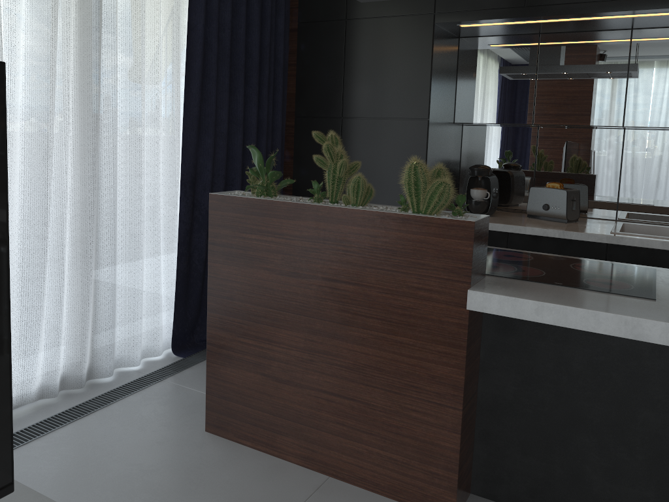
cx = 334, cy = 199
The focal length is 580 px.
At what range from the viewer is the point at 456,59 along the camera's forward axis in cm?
370

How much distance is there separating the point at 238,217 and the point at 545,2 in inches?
78.9

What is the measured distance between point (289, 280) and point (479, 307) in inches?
27.2

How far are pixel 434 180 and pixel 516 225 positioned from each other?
1.46 m

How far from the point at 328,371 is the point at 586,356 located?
33.1 inches

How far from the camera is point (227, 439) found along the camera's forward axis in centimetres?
227

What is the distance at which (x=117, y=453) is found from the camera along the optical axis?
2.14m

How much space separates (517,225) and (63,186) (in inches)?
88.8

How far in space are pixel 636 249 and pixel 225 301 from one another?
80.4 inches

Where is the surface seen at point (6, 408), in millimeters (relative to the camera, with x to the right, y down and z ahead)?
(-534, 339, 938)

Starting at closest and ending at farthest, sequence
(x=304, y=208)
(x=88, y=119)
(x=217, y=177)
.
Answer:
(x=304, y=208) → (x=88, y=119) → (x=217, y=177)

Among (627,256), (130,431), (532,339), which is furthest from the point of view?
(627,256)

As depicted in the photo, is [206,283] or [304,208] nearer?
[304,208]

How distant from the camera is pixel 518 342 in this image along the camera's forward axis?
1.87 metres

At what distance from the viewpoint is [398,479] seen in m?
1.92

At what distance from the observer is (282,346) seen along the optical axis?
2104mm

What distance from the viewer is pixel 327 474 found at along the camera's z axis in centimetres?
205

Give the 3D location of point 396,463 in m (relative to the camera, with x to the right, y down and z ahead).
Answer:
(0.21, 0.87, 1.91)

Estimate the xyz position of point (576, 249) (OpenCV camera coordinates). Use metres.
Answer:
(1.27, 0.26, 3.02)

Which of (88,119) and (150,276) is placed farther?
(150,276)

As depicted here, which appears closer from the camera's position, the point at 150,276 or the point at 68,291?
the point at 68,291

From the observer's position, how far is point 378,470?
6.39ft

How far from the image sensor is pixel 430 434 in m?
1.85
